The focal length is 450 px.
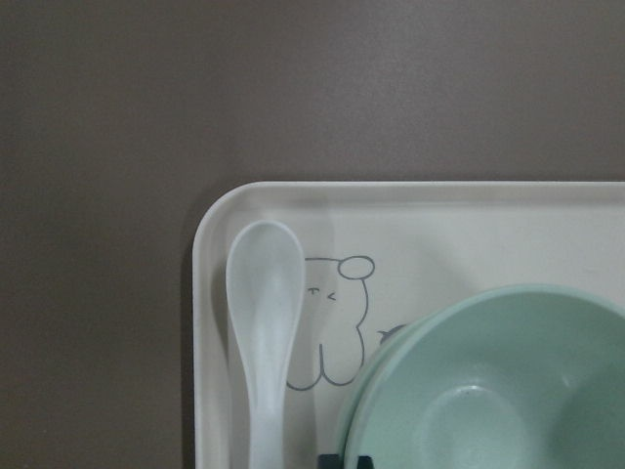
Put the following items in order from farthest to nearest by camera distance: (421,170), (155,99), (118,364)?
(421,170), (155,99), (118,364)

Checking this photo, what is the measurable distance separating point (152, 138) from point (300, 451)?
0.166m

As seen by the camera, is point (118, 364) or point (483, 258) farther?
point (483, 258)

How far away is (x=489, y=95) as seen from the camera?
0.868 feet

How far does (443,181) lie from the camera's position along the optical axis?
0.239 meters

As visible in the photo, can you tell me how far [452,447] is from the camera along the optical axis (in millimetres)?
210

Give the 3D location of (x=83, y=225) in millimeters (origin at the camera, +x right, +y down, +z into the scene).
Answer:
(-106, -6, 211)

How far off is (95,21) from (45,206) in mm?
97

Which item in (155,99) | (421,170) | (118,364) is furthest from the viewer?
(421,170)

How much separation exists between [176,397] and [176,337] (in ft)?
0.087

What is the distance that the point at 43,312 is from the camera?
0.662 ft

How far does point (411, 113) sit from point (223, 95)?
4.05 inches

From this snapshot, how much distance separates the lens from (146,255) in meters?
0.214

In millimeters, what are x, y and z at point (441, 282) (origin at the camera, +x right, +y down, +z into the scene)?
(68, 24, 239)

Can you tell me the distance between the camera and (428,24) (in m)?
0.264

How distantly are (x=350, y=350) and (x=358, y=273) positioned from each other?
38 millimetres

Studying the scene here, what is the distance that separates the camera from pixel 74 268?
0.207m

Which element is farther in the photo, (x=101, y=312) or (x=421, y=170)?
(x=421, y=170)

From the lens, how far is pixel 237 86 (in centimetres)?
23.6

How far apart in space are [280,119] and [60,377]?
0.160 metres

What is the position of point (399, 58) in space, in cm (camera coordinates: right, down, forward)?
(4.9, -10.1, 25.7)

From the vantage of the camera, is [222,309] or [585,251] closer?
[222,309]

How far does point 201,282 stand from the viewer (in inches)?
8.13
